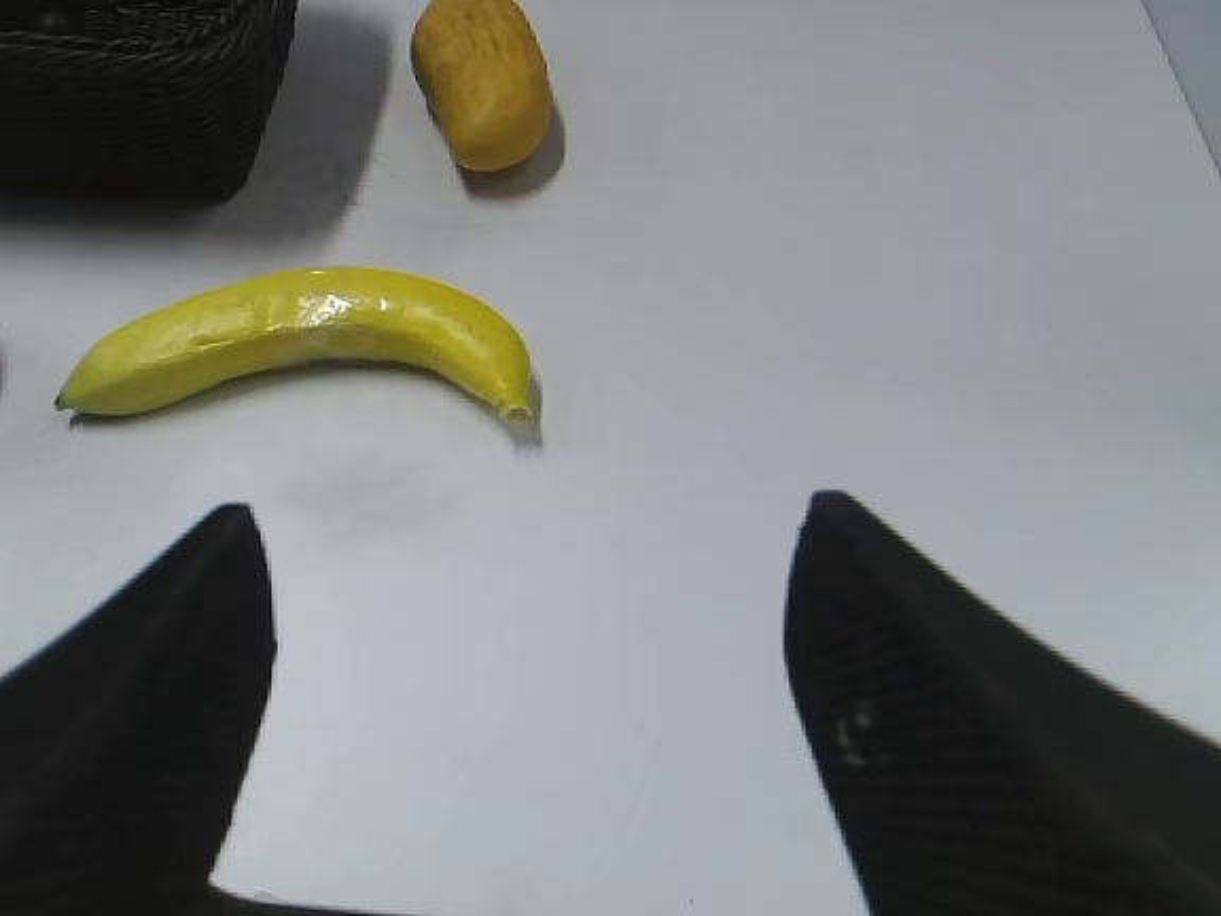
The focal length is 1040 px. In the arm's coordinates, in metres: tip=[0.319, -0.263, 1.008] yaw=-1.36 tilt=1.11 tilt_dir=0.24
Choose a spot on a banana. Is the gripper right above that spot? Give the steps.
Banana: pixel (299, 338)
Where the gripper would land: below the image
Error right in the image ≈ -0.101 m
Error up in the image ≈ 0.220 m
Image right, in the arm's axes = (cos(yaw), sin(yaw)) = (cos(-1.36), sin(-1.36)) = (0.209, -0.978)
Image up, in the arm's axes = (-sin(yaw), cos(yaw)) = (0.978, 0.209)
Move = error right × image right + error up × image up = -0.101 × (0.209, -0.978) + 0.220 × (0.978, 0.209) = (0.194, 0.145) m
Goal = tip + move = (0.319, -0.263) + (0.194, 0.145) = (0.513, -0.118) m
Length of the move = √(0.194² + 0.145²) = 0.242 m
Lined up (within 0.02 m)? 0.242 ≥ 0.02, so no
